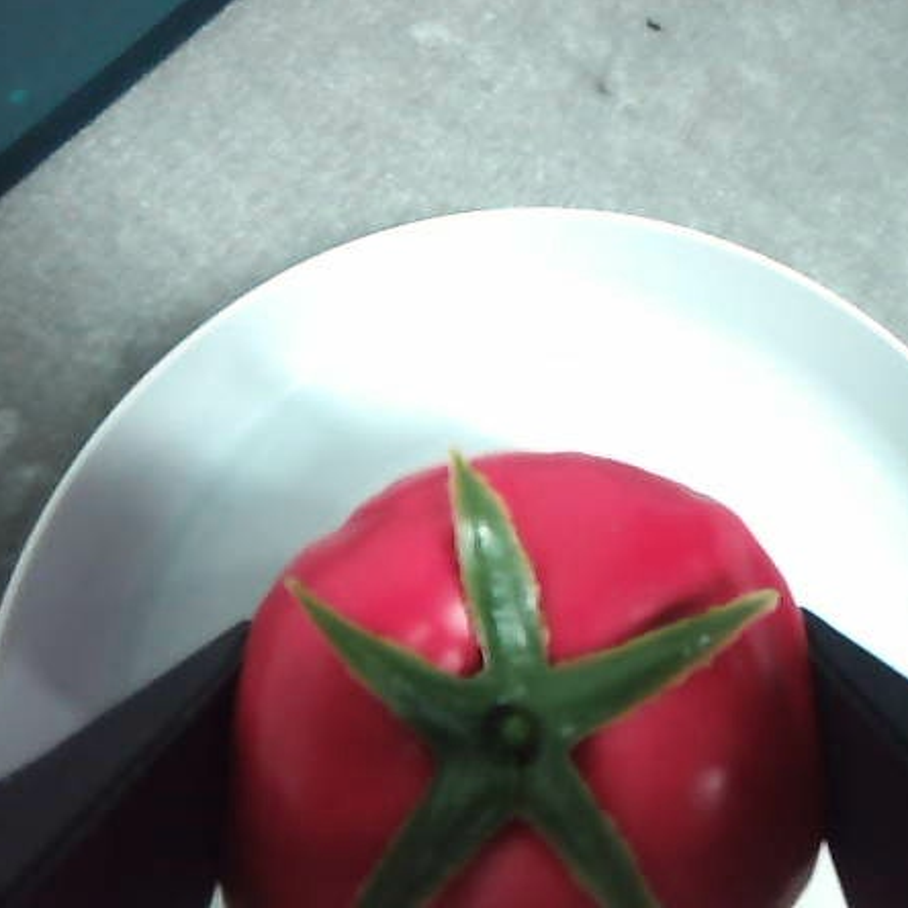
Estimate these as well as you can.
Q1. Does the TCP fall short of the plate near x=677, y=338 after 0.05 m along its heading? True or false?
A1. true

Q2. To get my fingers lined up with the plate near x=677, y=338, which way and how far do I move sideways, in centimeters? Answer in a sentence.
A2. The arm's lateral step to align the jaws with the plate near x=677, y=338 is 3.0 cm right.

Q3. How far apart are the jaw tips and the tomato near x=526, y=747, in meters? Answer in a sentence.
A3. The Euclidean distance from the gripper fingertips to the tomato near x=526, y=747 is 0.021 m.

